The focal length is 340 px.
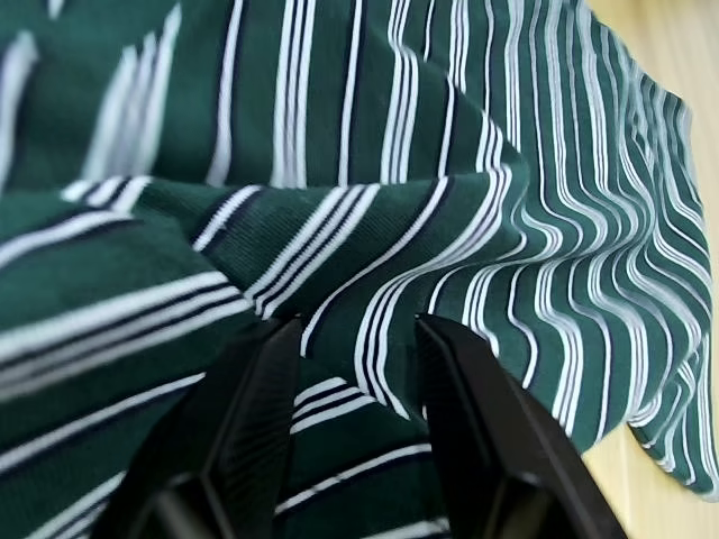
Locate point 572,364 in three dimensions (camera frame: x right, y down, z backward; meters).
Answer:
(0.082, 0.028, -0.133)

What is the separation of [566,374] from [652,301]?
0.079 meters

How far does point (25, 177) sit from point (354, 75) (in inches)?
3.72

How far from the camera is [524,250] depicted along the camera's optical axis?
13.2cm

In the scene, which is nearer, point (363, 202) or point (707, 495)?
point (363, 202)

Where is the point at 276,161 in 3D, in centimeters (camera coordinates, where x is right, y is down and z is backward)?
(-2.5, -4.0, -10.2)

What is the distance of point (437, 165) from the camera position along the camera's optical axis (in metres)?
0.122

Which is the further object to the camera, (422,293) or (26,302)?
(422,293)

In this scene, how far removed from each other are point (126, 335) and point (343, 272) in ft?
0.179

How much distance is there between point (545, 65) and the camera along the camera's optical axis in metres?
0.184

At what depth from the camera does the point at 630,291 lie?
0.166 meters

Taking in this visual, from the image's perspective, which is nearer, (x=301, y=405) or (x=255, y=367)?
(x=255, y=367)

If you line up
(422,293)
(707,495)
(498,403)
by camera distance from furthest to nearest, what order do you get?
(707,495) → (422,293) → (498,403)

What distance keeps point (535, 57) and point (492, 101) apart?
4.8cm

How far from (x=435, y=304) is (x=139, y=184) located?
0.089 metres

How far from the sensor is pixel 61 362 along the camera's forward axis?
0.072m

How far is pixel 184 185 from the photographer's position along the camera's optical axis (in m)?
0.083

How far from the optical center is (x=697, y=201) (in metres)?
0.234

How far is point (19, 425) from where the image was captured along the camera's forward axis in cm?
7.0

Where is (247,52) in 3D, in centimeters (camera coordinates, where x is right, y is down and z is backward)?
(-3.2, -6.9, -9.8)

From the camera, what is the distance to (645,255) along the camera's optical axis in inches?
7.25

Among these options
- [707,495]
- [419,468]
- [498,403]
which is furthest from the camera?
[707,495]

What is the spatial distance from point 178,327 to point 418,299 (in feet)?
0.226
